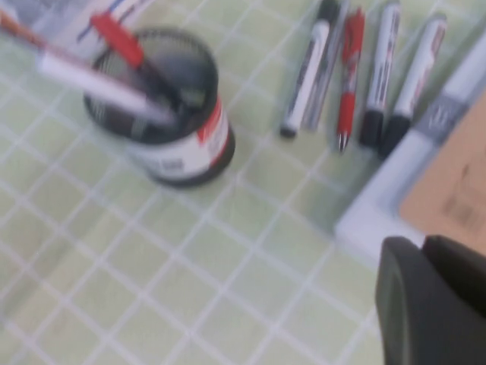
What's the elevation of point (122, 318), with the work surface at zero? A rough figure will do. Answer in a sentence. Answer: Its height is 0 in.
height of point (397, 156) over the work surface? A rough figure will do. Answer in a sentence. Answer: Its height is 1 in.
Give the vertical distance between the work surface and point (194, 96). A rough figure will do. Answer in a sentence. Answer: It's 3 in up.
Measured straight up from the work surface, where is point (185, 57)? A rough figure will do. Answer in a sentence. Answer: Its height is 3 in.
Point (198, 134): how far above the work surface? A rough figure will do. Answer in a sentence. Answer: It's 3 in up.
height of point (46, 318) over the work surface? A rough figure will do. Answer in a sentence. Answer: It's 0 in up.
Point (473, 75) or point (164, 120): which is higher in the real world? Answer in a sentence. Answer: It's point (164, 120).
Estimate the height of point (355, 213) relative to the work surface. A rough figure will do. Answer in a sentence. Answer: It's 1 in up.
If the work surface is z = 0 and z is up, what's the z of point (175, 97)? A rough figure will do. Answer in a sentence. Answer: Its height is 3 in.
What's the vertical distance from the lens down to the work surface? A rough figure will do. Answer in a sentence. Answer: It's 13 in up.
